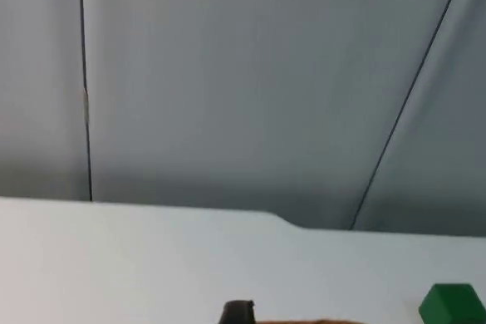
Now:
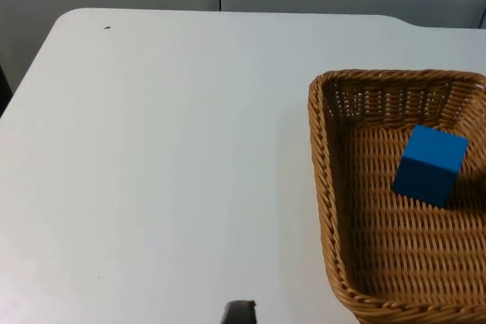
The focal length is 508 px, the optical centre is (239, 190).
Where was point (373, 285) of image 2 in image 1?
out of view
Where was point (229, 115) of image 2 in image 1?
out of view
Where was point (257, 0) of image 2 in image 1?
[133, 185]
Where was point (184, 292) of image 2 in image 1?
out of view
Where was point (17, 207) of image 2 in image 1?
out of view
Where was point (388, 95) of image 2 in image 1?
out of view
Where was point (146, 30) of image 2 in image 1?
out of view
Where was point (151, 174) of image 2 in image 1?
out of view
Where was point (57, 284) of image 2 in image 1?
out of view
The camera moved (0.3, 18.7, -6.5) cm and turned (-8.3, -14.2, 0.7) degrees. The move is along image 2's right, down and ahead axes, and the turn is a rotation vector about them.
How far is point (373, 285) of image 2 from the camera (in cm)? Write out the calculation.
Match in image 1: out of view, so can't triangulate
Depth by eye ≈ 44.5 cm
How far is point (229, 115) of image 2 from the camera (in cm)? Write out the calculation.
Match in image 1: out of view, so can't triangulate
Depth by eye ≈ 61.2 cm
